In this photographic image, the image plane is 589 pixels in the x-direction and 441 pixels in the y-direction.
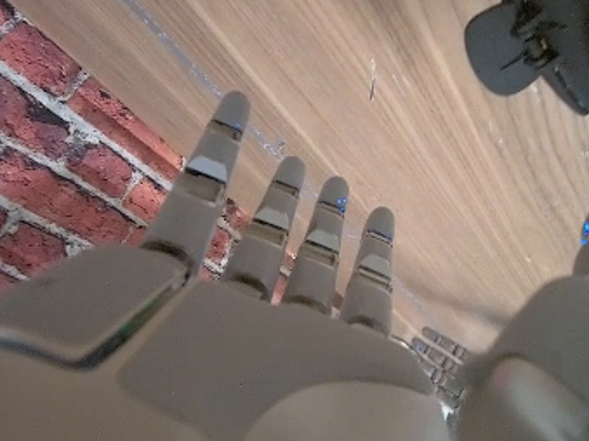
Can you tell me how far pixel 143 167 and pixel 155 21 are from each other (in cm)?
32.2

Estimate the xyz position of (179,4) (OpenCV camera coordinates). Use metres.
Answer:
(-0.089, -0.159, 0.318)

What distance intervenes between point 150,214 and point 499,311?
538mm

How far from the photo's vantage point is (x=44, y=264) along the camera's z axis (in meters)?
0.558

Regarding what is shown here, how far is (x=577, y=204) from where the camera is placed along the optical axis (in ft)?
0.821

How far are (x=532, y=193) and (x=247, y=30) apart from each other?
24.2 centimetres

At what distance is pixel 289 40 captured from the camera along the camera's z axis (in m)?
0.282

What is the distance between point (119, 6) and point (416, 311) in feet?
1.940

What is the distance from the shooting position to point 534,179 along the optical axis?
25.6cm

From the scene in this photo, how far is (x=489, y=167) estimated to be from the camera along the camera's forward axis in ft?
0.890

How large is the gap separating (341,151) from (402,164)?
6.4 centimetres

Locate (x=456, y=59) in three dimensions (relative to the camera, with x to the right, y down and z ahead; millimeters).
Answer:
(94, -86, 214)

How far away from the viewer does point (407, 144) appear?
0.993 ft

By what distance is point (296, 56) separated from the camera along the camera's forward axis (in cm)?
28.9

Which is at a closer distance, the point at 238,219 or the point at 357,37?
the point at 357,37

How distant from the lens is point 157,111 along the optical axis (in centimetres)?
54.9

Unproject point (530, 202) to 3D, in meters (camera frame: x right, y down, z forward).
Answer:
(0.181, -0.013, 0.278)

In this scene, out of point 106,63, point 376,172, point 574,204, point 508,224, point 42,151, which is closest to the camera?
point 574,204

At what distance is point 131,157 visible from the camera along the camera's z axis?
639 millimetres

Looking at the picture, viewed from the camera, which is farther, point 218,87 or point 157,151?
point 157,151

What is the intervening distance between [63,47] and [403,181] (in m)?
0.475

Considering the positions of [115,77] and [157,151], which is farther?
[157,151]

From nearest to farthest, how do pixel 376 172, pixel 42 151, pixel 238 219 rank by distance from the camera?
pixel 376 172
pixel 42 151
pixel 238 219
